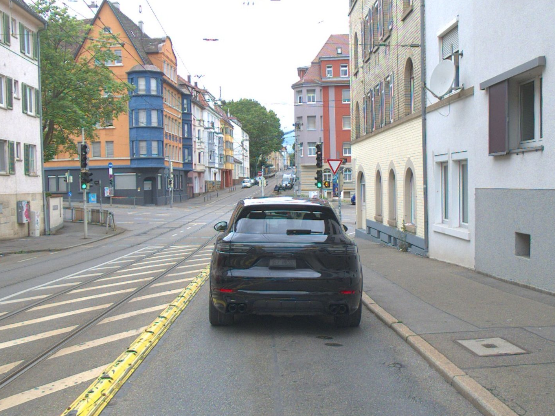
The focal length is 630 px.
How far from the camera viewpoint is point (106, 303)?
1050 centimetres

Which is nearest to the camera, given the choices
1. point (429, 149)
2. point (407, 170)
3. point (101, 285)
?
point (101, 285)

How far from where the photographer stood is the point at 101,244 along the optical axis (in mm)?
27729

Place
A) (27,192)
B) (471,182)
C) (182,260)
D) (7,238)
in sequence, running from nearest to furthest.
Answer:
(471,182) < (182,260) < (7,238) < (27,192)

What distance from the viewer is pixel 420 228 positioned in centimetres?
1860

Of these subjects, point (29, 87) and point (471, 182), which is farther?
point (29, 87)

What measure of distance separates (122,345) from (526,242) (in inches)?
289

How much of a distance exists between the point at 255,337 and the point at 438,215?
408 inches

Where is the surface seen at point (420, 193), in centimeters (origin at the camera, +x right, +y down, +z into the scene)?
(419, -40, 1853)

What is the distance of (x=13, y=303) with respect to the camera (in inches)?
417

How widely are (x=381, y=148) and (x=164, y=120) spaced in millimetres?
56413

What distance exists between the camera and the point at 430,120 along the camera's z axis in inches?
673

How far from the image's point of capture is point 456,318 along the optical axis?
27.1 ft

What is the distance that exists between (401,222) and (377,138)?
16.8 ft

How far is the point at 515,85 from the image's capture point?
1142cm

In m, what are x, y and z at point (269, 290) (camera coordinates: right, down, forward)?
(-0.10, 0.92, 7.41)

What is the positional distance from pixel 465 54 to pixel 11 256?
56.0 ft

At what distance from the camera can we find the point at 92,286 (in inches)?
508

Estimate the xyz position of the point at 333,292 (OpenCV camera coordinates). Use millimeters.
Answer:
(657, 942, 7456)

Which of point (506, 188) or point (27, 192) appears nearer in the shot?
point (506, 188)

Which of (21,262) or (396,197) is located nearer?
(21,262)

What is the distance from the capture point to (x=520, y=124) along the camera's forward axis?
11.5m

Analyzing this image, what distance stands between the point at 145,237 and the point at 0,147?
7.85 meters
